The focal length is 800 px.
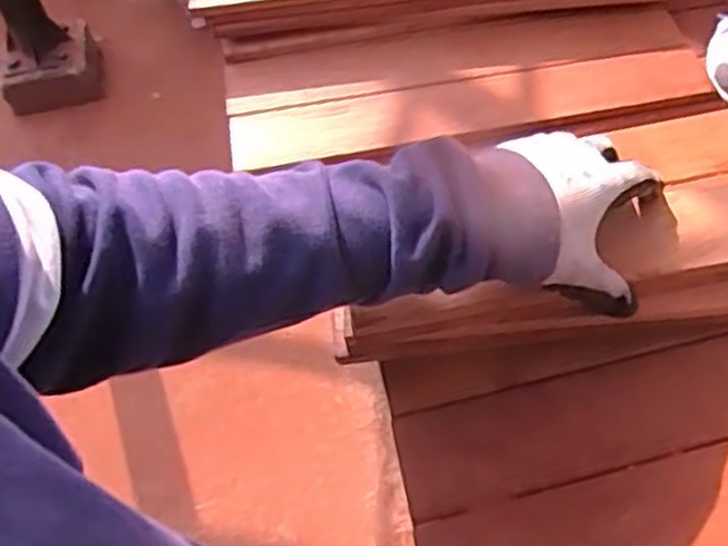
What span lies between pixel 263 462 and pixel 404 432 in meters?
0.943

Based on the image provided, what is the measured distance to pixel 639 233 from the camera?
0.511 meters

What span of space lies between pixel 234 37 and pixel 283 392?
86.7 centimetres

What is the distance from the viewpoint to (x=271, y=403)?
1.471 meters

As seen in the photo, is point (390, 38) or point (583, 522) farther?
point (390, 38)

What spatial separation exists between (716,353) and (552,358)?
0.377 ft

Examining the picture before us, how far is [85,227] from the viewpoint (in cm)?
38.5

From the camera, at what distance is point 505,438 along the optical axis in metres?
0.529

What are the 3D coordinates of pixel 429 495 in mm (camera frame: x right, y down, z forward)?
(43, 132, 514)

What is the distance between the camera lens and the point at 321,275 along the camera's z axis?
1.371 ft

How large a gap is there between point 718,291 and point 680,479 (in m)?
0.120

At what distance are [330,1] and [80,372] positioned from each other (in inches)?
16.50

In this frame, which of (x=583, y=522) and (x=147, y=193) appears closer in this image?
(x=147, y=193)

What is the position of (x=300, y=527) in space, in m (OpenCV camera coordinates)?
(-0.091, 0.393, 1.377)

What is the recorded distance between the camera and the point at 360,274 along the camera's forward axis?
421 mm

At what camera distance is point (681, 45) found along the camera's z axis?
27.00 inches

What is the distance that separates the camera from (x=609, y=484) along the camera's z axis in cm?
50.5

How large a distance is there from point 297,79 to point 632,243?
0.345m

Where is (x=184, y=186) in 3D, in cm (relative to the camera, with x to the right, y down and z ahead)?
(-8.8, -4.6, 41.3)

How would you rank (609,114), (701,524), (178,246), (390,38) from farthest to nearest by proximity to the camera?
(390,38) > (609,114) > (701,524) > (178,246)

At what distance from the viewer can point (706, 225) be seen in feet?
1.667

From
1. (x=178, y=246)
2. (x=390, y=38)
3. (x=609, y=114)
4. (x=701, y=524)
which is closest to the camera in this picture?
(x=178, y=246)

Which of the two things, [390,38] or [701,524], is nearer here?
[701,524]
